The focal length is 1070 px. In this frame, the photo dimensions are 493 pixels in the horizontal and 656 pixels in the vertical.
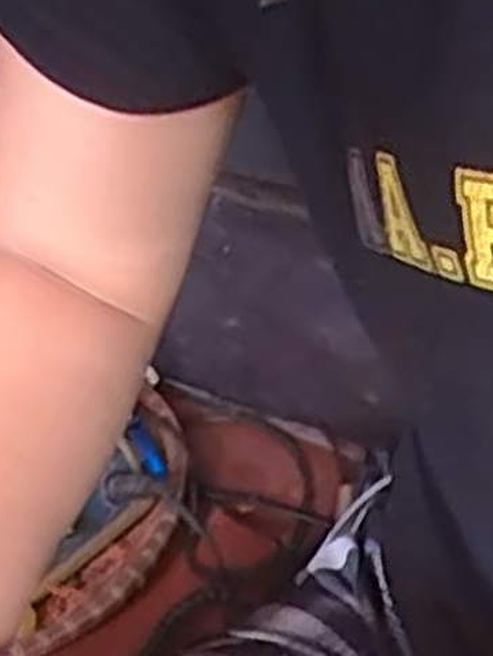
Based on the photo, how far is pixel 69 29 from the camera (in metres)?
0.299

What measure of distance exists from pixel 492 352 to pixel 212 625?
0.382 m

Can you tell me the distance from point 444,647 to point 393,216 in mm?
188

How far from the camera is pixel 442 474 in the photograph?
0.286 metres

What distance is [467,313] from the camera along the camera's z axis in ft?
0.754

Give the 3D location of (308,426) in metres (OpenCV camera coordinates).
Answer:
(0.041, 0.067, 0.719)

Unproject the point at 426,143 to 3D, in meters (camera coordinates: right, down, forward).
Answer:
(0.035, -0.036, 0.223)

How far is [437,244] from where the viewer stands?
0.749ft

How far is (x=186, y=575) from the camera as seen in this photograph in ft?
2.050

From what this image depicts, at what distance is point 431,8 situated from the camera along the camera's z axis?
0.215 meters

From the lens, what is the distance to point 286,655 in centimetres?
40.6

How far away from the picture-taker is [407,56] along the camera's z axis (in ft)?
0.734

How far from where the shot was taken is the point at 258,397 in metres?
0.732

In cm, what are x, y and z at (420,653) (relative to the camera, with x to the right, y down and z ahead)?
(6.4, 11.9, 38.2)

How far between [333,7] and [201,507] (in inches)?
17.99
